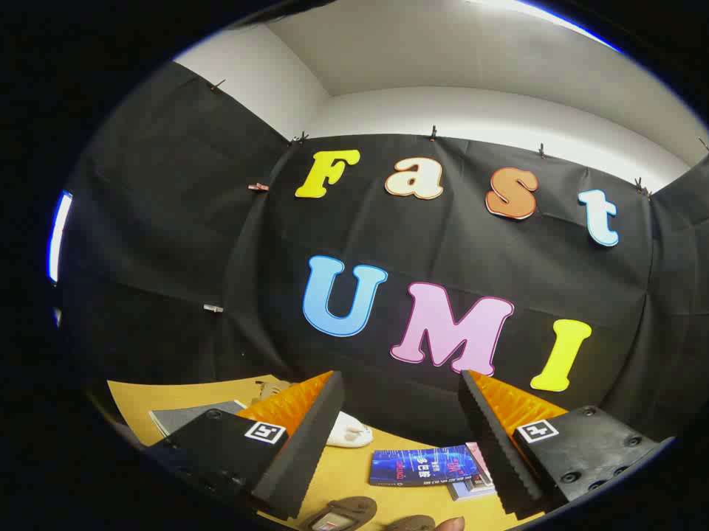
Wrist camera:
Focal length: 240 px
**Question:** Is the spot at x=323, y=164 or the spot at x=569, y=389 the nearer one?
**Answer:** spot at x=569, y=389

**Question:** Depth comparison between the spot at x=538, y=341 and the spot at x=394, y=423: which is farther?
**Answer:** spot at x=394, y=423

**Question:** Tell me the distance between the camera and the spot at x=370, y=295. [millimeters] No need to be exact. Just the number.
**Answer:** 844

